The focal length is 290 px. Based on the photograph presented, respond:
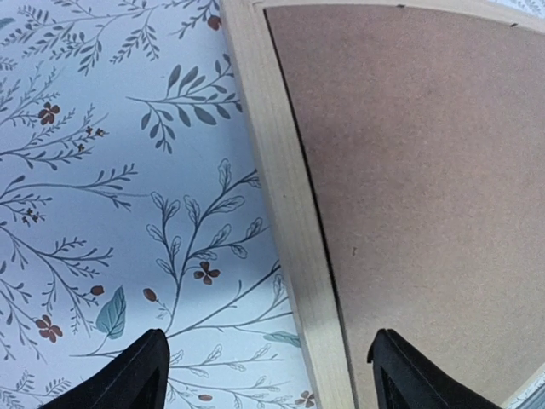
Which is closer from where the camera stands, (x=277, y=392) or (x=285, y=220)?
(x=285, y=220)

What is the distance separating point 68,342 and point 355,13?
24.7 cm

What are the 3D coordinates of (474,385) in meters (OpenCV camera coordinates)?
(0.142, 0.129, 0.138)

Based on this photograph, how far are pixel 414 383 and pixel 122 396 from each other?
79 mm

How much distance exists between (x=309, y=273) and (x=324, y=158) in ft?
0.168

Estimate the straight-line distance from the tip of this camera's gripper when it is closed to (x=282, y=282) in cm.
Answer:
5.4

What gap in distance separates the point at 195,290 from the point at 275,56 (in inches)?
4.80

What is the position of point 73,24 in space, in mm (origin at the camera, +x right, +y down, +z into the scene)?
(-120, -107, 126)

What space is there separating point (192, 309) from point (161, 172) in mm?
72

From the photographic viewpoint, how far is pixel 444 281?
131 millimetres

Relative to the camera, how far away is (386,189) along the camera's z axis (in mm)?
127

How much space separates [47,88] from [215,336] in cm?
17.1

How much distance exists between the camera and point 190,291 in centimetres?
14.0

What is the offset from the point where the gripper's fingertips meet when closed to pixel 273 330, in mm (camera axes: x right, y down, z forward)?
(2, 18, 53)

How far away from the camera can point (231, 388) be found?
0.144 metres

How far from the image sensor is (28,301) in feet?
0.412

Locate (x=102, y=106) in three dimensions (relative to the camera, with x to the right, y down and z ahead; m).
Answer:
(-0.089, -0.050, 0.132)

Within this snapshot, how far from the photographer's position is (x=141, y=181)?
136 mm

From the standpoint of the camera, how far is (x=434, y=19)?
0.441ft

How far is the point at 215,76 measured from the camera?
0.460 ft

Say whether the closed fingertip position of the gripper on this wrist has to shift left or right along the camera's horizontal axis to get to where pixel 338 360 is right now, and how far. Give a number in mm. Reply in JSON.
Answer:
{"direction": "right", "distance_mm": 33}

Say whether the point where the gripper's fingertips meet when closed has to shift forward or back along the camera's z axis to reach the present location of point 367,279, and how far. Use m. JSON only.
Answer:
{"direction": "forward", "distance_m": 0.032}

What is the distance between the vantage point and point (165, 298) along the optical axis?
0.138 meters
